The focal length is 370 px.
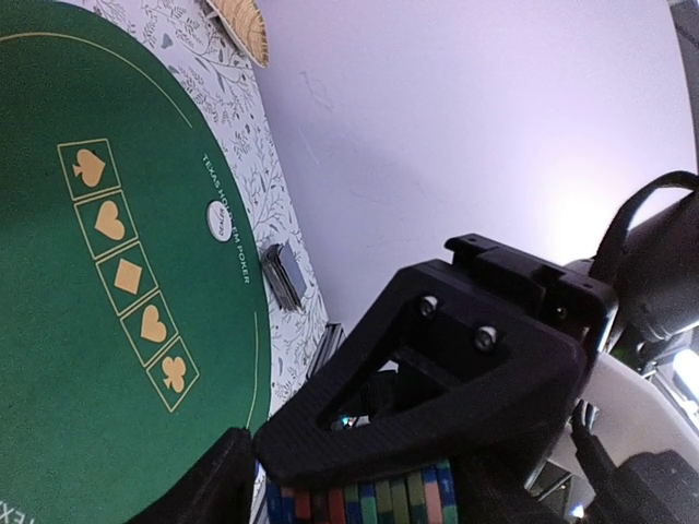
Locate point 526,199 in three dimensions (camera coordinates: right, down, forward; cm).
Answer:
(35.7, -11.4, 67.4)

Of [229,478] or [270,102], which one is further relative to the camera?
[270,102]

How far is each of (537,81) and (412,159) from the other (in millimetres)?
299

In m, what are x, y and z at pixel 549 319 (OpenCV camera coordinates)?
(0.058, 0.018, 0.095)

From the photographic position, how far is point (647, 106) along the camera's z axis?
1.839ft

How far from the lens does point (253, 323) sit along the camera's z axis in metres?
0.44

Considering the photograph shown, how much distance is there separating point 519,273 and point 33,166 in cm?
27.2

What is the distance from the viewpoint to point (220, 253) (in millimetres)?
400

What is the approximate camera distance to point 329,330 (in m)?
0.75

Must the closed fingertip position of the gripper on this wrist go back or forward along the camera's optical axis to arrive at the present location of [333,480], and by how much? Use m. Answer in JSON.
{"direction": "back", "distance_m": 0.023}

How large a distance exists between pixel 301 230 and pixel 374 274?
174 millimetres

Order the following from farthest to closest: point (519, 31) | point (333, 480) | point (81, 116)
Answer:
1. point (519, 31)
2. point (81, 116)
3. point (333, 480)

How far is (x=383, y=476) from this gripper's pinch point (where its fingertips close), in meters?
0.02

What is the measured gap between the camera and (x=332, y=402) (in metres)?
0.08

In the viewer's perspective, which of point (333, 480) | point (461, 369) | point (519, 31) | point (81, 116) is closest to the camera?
point (333, 480)

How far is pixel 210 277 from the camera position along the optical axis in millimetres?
371

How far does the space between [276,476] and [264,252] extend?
457mm

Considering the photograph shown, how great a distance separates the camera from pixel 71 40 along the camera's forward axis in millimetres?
210

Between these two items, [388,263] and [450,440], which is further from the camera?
[388,263]

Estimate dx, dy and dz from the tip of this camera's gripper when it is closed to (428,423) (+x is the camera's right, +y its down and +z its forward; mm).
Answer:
(18, -15, -19)

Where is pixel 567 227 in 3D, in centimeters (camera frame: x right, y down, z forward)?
(45.5, -6.1, 67.6)

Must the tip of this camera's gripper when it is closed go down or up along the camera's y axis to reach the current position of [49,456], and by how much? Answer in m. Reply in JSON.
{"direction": "down", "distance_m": 0.064}

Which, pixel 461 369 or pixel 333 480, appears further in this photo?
pixel 461 369

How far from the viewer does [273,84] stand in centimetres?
67.4

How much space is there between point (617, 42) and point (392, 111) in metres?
0.51

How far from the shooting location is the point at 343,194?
726mm

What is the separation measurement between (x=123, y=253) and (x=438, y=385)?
255 mm
